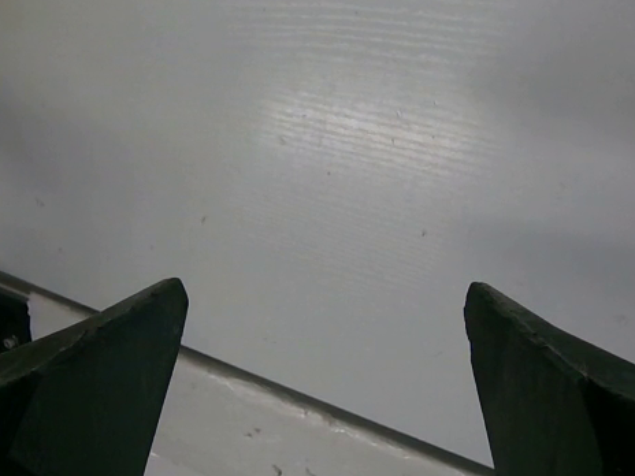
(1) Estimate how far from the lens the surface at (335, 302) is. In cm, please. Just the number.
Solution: 32
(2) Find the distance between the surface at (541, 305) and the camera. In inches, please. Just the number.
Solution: 10
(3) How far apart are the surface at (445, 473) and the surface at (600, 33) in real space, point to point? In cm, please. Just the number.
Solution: 26
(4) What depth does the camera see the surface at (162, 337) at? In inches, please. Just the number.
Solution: 5
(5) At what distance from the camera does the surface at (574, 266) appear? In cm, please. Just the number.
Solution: 25
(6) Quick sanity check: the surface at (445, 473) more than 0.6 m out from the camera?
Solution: no
